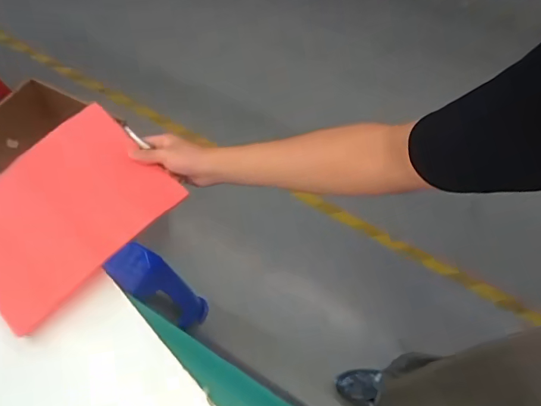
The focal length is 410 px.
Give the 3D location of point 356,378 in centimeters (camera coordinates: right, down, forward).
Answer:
(22.8, 47.0, 110.5)

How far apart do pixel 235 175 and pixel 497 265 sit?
1112 mm

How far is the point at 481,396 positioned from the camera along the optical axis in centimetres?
60.5

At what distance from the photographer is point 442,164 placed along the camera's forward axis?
0.671 meters

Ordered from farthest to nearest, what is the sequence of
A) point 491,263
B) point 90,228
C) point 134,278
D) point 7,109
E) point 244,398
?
point 491,263 → point 7,109 → point 134,278 → point 90,228 → point 244,398

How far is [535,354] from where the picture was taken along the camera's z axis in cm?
60.2

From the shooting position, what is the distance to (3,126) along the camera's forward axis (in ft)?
4.026

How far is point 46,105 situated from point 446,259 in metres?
1.390

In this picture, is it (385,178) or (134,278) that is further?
(134,278)

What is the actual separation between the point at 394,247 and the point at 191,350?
0.998 m

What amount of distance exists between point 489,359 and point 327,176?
38.4cm

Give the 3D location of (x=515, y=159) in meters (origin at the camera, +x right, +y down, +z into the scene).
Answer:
(0.376, -0.067, 0.645)

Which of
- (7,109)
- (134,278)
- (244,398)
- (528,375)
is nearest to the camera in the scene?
(244,398)

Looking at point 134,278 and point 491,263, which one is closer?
point 134,278

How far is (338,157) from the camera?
1.629 ft

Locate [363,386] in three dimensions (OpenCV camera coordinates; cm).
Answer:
(24.3, 48.0, 107.9)

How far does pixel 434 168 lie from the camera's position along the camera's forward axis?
675 millimetres

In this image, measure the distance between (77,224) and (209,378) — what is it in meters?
0.266

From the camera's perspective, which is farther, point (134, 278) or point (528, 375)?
point (134, 278)

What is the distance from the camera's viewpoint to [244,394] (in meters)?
0.487

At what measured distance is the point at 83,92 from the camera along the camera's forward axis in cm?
183.9

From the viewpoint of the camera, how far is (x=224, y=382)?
492 mm

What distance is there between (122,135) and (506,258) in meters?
1.240
